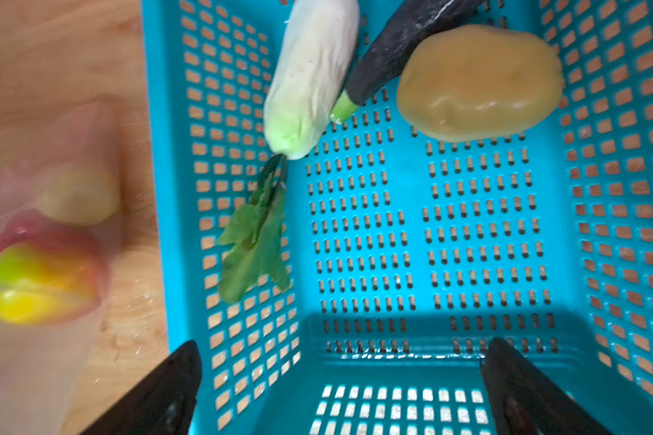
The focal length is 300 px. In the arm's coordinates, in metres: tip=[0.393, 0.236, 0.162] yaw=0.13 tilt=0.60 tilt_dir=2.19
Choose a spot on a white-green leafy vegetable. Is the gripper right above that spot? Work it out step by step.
White-green leafy vegetable: at (311, 67)
Where the gripper would land: (397, 264)
Gap right in the image: about -0.050 m
Gap up in the image: about 0.132 m
Image right, in the arm's axes = (cos(yaw), sin(yaw)) = (cos(0.13), sin(0.13)) = (0.992, 0.130)
Image up, in the arm's axes = (-sin(yaw), cos(yaw)) = (-0.130, 0.992)
Move = gap right * image right + gap up * image up = -0.050 * (0.992, 0.130) + 0.132 * (-0.130, 0.992) = (-0.067, 0.124) m
Goal = tip + move = (0.393, 0.236) + (-0.067, 0.124) = (0.326, 0.360) m
Distance to move = sqrt((-0.067)^2 + 0.124^2) = 0.141 m
Lined up (within 0.02 m)? 0.141 >= 0.02, so no
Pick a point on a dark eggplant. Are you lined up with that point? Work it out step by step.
Dark eggplant: at (425, 13)
Where the gripper would land: (397, 264)
Gap right in the image: about 0.025 m
Gap up in the image: about 0.162 m
Image right, in the arm's axes = (cos(yaw), sin(yaw)) = (cos(0.13), sin(0.13)) = (0.992, 0.130)
Image up, in the arm's axes = (-sin(yaw), cos(yaw)) = (-0.130, 0.992)
Move = gap right * image right + gap up * image up = 0.025 * (0.992, 0.130) + 0.162 * (-0.130, 0.992) = (0.004, 0.164) m
Goal = tip + move = (0.393, 0.236) + (0.004, 0.164) = (0.397, 0.400) m
Distance to move = sqrt(0.004^2 + 0.164^2) = 0.164 m
Lined up (within 0.02 m)? 0.164 >= 0.02, so no
